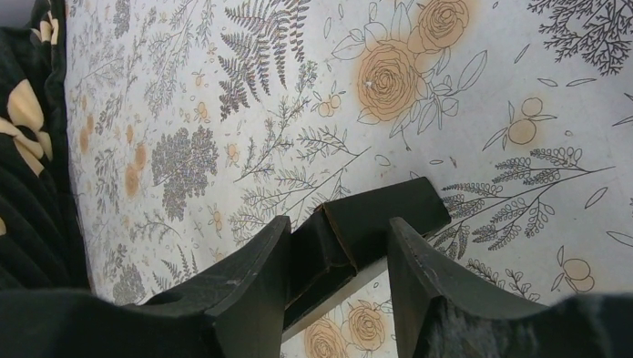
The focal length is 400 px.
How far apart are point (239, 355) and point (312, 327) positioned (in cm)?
20.1

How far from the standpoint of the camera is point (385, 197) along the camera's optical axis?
164mm

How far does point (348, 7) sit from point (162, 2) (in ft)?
0.822

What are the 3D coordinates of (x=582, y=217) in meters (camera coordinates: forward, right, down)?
(0.148, 0.105, 0.015)

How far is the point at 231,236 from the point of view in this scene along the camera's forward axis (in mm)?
324

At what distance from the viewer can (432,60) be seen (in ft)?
0.627

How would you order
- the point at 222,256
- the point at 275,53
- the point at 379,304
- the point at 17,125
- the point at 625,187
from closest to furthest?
the point at 625,187
the point at 379,304
the point at 275,53
the point at 222,256
the point at 17,125

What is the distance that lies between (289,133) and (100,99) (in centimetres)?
38.2

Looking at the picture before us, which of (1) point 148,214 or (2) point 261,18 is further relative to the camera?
(1) point 148,214

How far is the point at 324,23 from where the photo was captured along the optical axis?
24.1 centimetres

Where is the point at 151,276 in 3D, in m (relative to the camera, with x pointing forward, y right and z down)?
(0.442, -0.180, 0.107)

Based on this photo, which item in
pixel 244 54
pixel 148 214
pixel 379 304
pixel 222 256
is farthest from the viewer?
pixel 148 214

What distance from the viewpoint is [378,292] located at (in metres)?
0.221

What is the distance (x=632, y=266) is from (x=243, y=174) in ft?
0.809

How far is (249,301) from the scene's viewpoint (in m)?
0.083

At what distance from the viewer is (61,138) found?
0.652 metres

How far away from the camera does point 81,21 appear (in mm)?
576

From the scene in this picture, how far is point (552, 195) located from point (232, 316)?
14.1cm

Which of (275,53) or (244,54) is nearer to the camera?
(275,53)

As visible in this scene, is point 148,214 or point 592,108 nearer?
point 592,108

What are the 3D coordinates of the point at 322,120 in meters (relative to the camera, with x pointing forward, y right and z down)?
(0.246, 0.004, -0.036)

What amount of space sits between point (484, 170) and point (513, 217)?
24mm

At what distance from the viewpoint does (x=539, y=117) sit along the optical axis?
0.516ft
